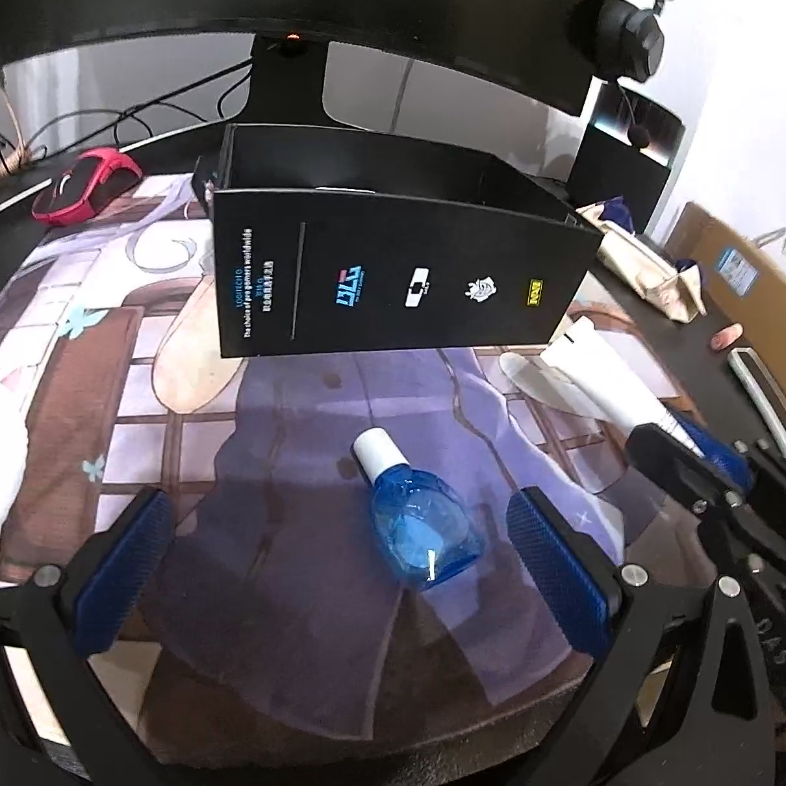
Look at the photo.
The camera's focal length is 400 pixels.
In the real world, how wide is the small blue bottle in inches? -> 1.0 inches.
how far the black box seen at (323, 259) from the red mouse seen at (103, 171)
Report lengths in inches. -> 9.0 inches.
i need the depth for the small blue bottle
Report lengths in inches. -> 4.1 inches.
